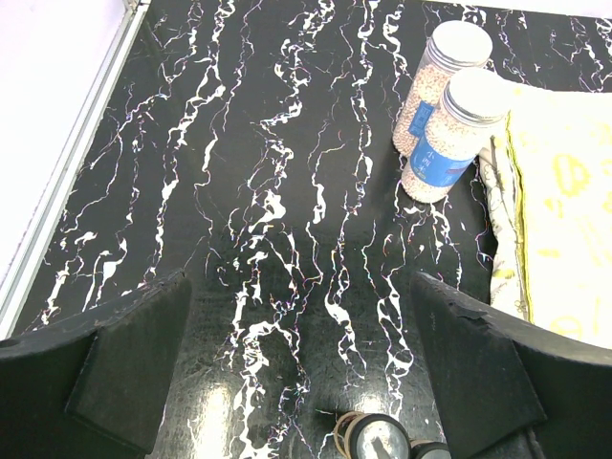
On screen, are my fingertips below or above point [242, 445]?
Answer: Above.
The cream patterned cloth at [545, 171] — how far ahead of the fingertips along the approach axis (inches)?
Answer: About 10.1 inches.
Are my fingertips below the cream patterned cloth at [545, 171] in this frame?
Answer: Yes.
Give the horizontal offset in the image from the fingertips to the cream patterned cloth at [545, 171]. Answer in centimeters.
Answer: Right: 28.0 centimeters.
